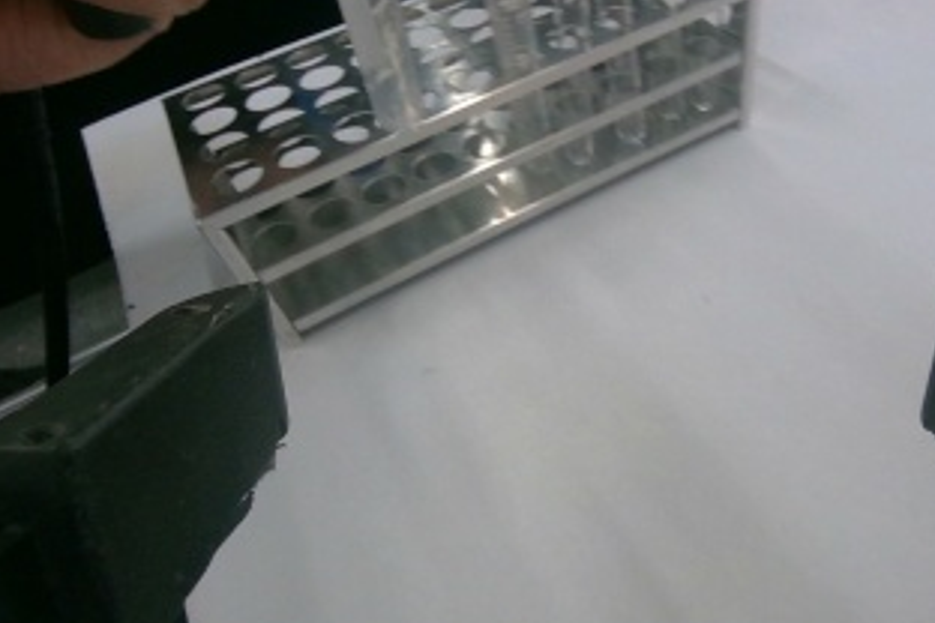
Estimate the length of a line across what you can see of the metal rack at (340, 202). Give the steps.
True size ≈ 24.1 cm
Edges: (201, 228), (753, 2)
Size in the image = √((753 − 201)² + (228 − 2)²) = 596 px
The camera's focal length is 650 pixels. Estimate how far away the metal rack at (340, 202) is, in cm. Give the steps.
Distance from the camera = focal length × true size / size in the image = 650 × 24.1 / 596 = 26.3 cm
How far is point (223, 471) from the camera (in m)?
0.07
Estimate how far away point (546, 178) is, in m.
0.29
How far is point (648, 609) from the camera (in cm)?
18.7
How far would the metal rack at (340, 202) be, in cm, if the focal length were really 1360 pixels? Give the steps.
Distance from the camera = focal length × true size / size in the image = 1360 × 24.1 / 596 = 55.0 cm
